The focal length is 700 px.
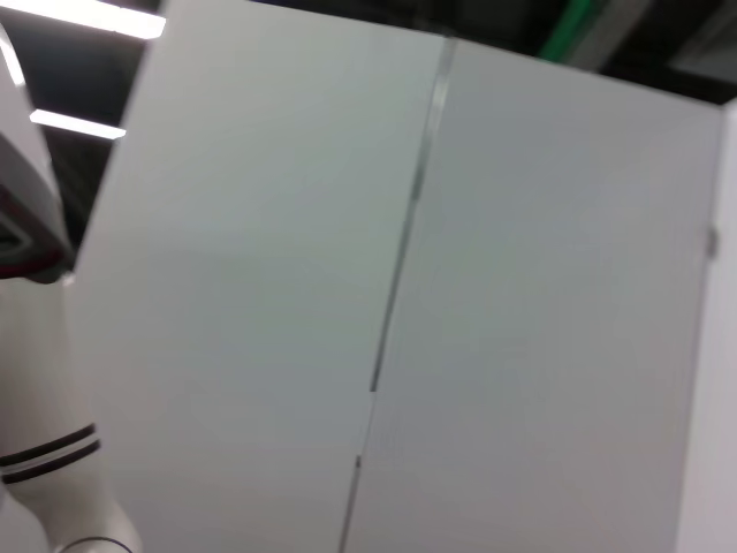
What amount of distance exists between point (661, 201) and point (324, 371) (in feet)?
1.633

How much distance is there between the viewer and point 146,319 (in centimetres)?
86.0

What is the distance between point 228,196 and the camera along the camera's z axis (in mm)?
900

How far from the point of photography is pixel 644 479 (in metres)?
0.850

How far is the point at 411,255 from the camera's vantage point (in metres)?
0.897

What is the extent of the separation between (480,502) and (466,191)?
15.38 inches

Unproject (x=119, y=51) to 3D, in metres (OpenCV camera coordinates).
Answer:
(-1.476, -1.309, 4.043)

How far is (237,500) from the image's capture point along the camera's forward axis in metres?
0.816

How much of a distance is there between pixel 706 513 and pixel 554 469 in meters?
0.184

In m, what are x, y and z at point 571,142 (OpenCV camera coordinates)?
(0.262, -0.184, 0.940)

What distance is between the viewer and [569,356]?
0.878 m

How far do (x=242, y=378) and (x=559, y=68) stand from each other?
0.591 metres

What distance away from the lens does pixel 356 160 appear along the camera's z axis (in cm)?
91.9

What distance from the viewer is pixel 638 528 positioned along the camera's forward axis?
0.836m

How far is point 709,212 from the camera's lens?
0.930 meters

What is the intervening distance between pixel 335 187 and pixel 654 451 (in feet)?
1.691

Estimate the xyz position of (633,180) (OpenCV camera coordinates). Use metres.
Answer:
(0.343, -0.131, 0.934)

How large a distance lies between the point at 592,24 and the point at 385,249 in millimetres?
2447
